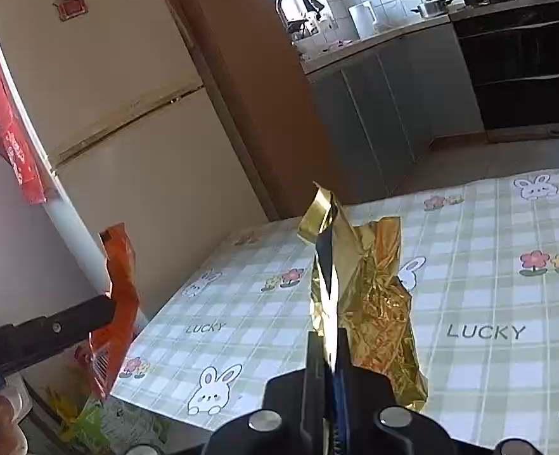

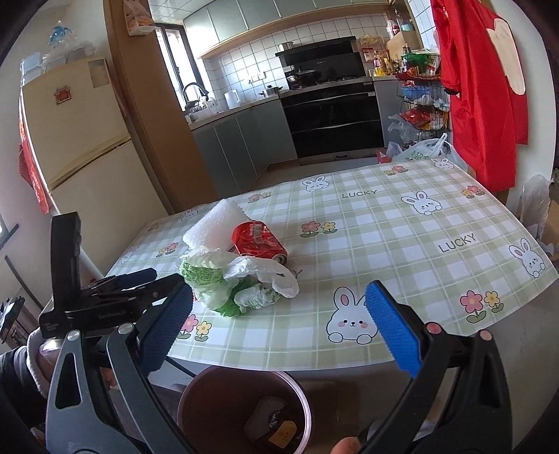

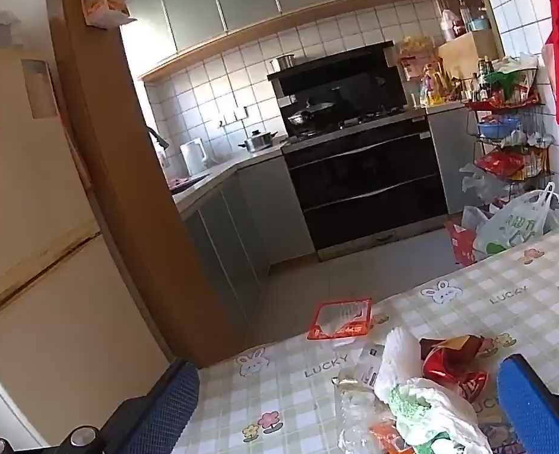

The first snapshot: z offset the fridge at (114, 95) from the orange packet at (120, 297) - 62.1 cm
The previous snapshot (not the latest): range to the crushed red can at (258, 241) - 40.1 cm
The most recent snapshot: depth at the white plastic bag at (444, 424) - 32.0 cm
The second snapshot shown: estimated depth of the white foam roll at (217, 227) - 39.4 cm
